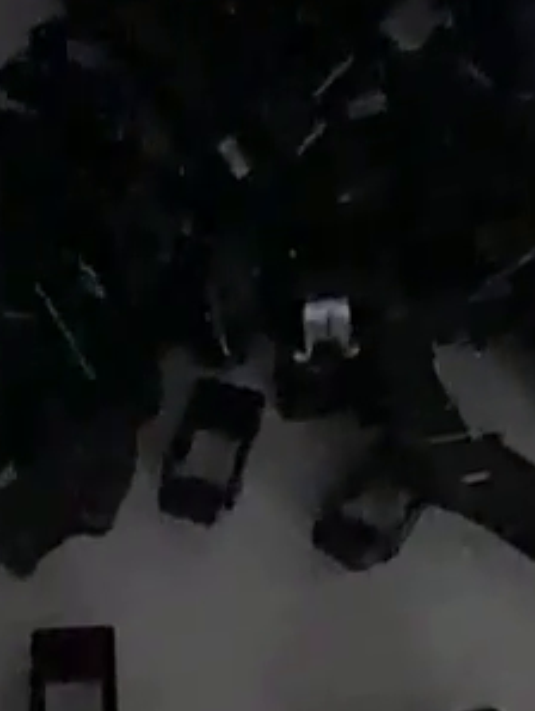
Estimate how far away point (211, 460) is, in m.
0.389
